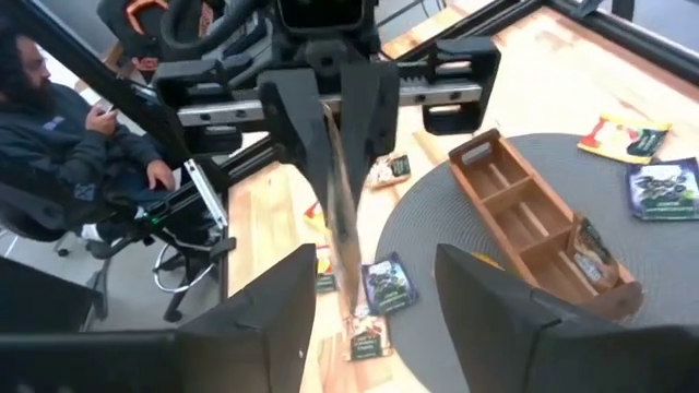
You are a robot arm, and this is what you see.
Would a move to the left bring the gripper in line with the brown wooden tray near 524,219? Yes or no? No.
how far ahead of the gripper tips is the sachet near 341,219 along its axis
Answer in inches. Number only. 1.5
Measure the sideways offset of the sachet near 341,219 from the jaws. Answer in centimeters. left by 1.3
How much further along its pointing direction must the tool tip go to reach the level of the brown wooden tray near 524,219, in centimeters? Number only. 29.7
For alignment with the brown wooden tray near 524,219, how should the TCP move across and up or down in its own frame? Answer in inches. right by 8.1 and down by 4.7
